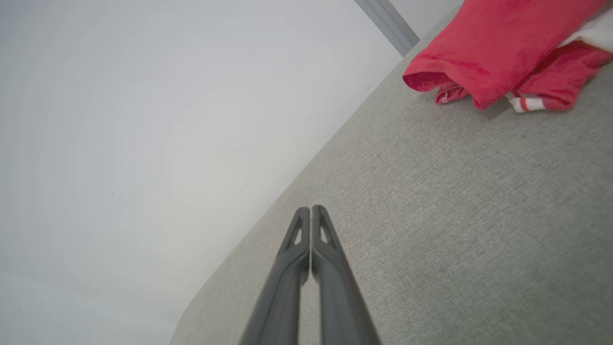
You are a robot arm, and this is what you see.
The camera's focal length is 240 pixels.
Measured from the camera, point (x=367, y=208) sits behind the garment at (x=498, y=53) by 73 millimetres.
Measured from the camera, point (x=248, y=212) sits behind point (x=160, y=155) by 127 millimetres.
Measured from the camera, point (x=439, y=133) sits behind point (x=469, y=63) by 38 millimetres.
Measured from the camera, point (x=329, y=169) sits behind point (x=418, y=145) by 122 millimetres.
